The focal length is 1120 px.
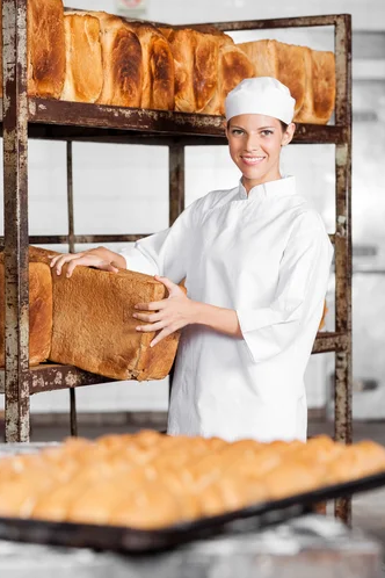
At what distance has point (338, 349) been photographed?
4019mm

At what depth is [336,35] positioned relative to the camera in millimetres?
4040

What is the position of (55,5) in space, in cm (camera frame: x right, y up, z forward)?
(-36, 74, 295)

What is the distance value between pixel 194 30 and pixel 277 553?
8.79 ft

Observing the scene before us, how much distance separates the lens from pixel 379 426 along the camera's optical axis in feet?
23.5

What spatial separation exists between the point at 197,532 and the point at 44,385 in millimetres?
1758

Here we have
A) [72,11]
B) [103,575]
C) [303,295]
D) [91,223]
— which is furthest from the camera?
[91,223]

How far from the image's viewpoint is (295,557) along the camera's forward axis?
1213 mm

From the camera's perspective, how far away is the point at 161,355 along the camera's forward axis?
2.92m

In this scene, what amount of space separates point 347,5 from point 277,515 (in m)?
6.11

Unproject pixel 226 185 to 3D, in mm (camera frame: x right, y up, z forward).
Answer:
(212, 643, 6979)

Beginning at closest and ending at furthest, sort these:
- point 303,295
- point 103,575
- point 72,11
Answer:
point 103,575 → point 303,295 → point 72,11

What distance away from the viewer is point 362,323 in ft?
23.2

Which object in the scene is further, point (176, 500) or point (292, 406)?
point (292, 406)

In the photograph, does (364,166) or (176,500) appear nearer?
(176,500)

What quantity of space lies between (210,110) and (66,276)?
0.95 metres

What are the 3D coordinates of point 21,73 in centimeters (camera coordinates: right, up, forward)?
(-42, 53, 275)

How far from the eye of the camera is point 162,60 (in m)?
3.42

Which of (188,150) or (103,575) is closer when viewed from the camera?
(103,575)

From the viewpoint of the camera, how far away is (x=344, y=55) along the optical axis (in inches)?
159

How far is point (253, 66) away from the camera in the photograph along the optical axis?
3.84m

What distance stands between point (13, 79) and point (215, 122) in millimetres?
985

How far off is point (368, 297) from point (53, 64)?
14.5 feet
